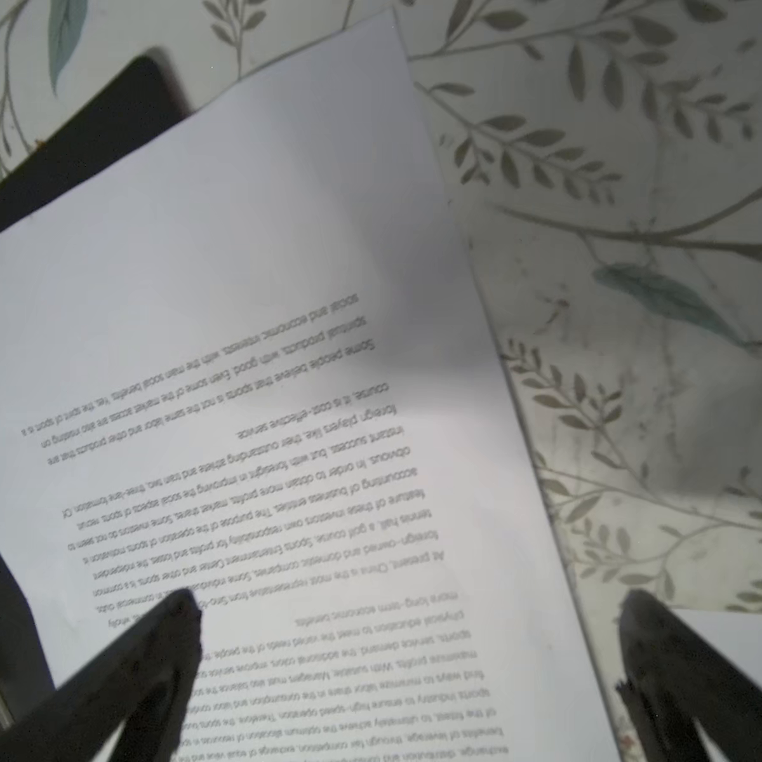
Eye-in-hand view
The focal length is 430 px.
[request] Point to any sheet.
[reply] <219, 264>
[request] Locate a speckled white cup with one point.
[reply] I can't tell, because I don't see any speckled white cup.
